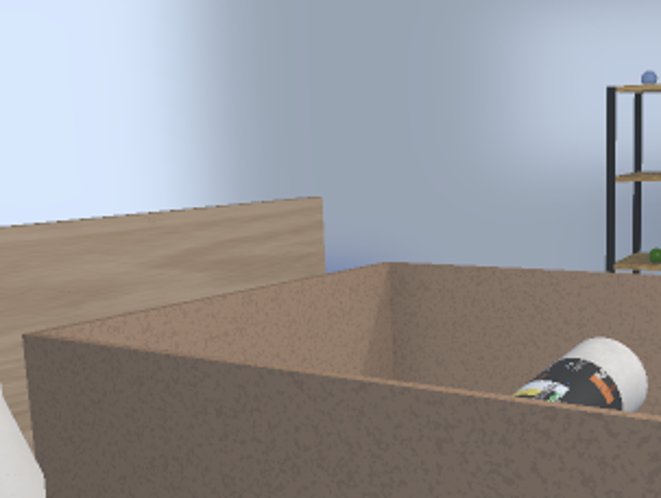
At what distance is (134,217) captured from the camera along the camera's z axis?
43.98 inches

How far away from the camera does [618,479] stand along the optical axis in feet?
1.38

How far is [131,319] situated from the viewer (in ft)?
2.42

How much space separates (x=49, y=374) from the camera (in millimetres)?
665

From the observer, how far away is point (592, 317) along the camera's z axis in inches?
33.41

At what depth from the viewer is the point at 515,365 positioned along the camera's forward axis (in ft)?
2.95

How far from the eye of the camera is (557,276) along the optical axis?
86.5 cm

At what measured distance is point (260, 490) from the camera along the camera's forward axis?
55.6 centimetres

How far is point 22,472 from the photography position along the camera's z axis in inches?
18.08
